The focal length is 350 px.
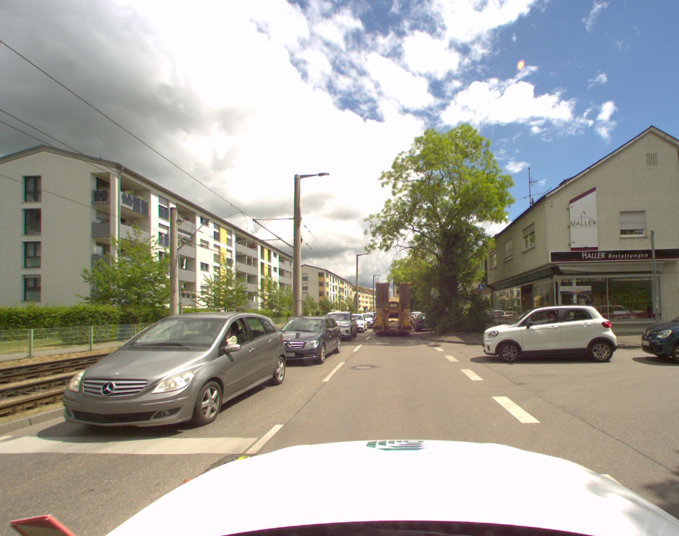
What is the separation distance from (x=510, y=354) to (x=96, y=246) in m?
36.0

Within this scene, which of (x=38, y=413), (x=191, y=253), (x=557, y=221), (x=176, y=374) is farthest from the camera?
(x=191, y=253)

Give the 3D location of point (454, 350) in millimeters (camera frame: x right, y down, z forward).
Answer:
(4563, 3206, 13260)

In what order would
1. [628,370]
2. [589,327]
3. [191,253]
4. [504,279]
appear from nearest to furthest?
1. [628,370]
2. [589,327]
3. [504,279]
4. [191,253]

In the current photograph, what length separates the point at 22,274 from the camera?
110 ft

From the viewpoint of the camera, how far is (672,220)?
48.0 ft

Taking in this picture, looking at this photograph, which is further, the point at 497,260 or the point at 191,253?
the point at 191,253

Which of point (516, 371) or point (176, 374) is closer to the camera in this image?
point (176, 374)

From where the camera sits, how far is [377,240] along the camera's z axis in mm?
27987

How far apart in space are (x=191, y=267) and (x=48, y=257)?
493 inches

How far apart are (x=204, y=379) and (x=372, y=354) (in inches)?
347

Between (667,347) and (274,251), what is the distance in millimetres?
64243

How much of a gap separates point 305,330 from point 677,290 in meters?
17.1

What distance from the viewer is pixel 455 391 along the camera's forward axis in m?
6.37

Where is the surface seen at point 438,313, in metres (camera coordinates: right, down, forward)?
(6.54, 2.94, 22.41)

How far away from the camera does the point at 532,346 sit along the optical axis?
9.12m

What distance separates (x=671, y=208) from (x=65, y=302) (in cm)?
4203

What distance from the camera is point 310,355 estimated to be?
10.4m

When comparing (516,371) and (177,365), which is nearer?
(177,365)

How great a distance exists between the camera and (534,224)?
17144 millimetres

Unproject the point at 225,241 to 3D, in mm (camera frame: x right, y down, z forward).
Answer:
(-14816, -3271, 51064)

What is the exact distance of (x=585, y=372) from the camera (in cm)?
716

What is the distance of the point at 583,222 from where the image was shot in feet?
50.0
